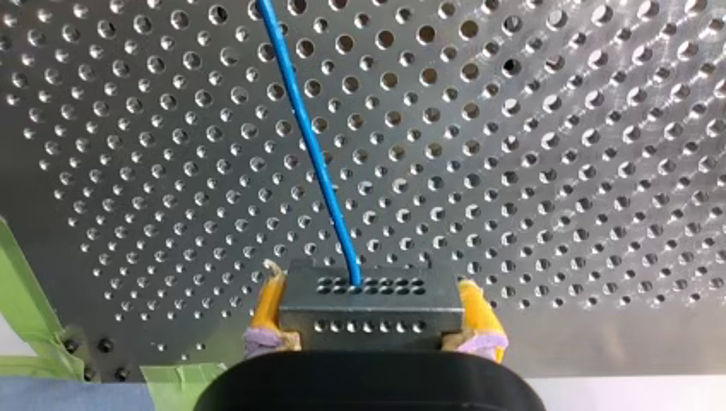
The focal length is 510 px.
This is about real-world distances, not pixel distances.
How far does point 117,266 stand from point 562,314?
294 mm

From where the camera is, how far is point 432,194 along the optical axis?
11.59 inches

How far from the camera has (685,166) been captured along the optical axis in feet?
0.891

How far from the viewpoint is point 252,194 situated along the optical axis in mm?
306

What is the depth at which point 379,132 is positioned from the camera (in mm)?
278

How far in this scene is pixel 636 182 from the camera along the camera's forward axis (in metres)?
0.279

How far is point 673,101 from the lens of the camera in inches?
10.03

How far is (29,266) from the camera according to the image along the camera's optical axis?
0.354 m

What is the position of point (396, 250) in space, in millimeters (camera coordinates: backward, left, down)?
(-317, -19, 19)

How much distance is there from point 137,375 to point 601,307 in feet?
1.119

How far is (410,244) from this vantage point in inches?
12.48

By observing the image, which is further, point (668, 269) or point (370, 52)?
point (668, 269)

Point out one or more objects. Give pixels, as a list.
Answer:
- grey connector (368, 315)
- blue cable (312, 144)

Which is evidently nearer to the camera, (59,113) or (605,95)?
(605,95)

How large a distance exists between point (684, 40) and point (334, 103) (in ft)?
0.556

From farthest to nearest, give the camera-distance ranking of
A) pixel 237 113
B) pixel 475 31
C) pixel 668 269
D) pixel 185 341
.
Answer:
pixel 185 341, pixel 668 269, pixel 237 113, pixel 475 31

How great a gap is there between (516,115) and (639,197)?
0.085m

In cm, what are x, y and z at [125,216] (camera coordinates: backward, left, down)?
(-32.4, 15.0, -0.2)
